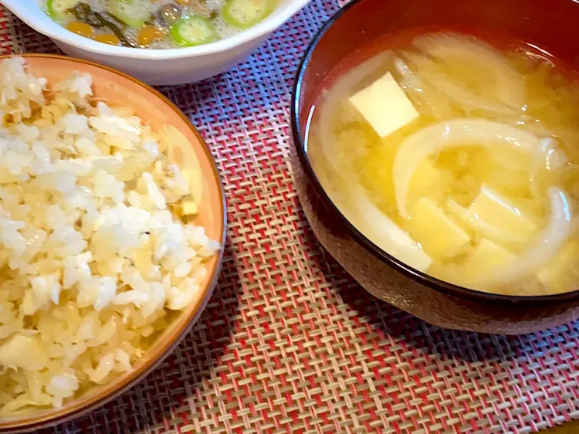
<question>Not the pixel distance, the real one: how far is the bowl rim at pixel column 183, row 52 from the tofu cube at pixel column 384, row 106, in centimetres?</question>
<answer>around 7 centimetres</answer>
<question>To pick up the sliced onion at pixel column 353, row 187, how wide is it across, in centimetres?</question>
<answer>around 1 centimetre</answer>
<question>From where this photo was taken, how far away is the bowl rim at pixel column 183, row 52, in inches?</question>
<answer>around 14 inches</answer>
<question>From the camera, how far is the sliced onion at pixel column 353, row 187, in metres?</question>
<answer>around 0.34 metres</answer>
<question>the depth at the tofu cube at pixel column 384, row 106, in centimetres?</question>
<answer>around 36 centimetres</answer>
